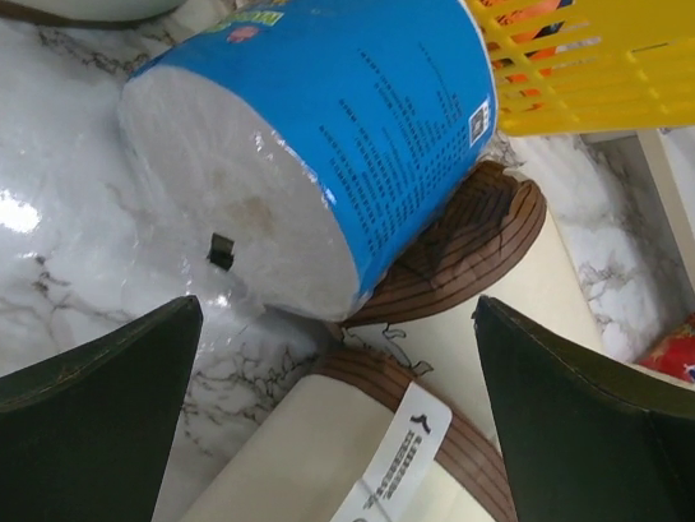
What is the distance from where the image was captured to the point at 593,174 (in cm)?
45.5

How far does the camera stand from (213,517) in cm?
17.8

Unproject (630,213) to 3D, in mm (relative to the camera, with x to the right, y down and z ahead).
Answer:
(290, -48, 501)

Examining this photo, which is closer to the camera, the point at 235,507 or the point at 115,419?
the point at 115,419

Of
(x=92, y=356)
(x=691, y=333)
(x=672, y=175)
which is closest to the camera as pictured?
(x=92, y=356)

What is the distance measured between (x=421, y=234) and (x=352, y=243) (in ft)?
0.187

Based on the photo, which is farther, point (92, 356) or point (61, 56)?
point (61, 56)

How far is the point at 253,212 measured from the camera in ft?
0.504

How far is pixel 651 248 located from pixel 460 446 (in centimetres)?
45.7

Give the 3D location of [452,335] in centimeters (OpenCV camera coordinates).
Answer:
(4.0, 2.8, 19.1)

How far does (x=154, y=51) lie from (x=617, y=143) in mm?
446

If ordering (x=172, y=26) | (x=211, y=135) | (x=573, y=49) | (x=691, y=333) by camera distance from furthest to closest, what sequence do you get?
(x=691, y=333) → (x=573, y=49) → (x=172, y=26) → (x=211, y=135)

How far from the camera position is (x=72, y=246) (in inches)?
7.77

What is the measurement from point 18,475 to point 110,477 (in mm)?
29

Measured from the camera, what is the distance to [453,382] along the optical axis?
0.203 meters

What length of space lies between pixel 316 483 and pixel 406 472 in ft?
0.100

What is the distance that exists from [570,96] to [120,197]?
9.64 inches

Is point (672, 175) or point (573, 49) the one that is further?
point (672, 175)

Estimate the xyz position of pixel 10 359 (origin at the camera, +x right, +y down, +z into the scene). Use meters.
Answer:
(-0.124, 0.036, 0.186)

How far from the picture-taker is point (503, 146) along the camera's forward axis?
37.0cm

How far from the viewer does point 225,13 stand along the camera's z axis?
0.236 meters

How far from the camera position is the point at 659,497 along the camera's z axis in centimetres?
6.1

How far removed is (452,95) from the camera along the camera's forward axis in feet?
0.571
